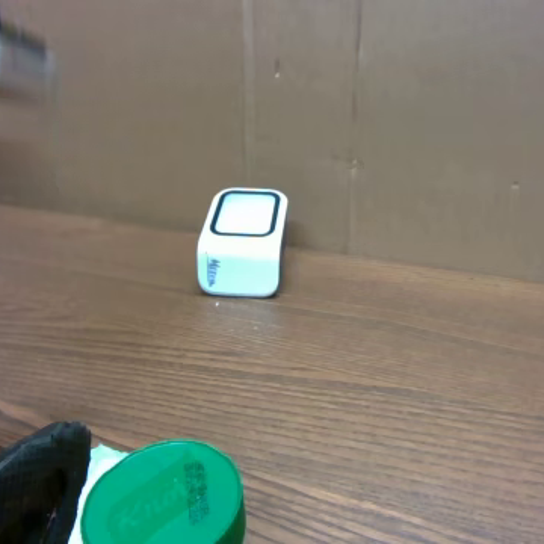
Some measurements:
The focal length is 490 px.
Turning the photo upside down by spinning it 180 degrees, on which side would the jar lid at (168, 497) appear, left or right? right
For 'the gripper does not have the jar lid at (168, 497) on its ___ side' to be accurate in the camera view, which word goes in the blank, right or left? right
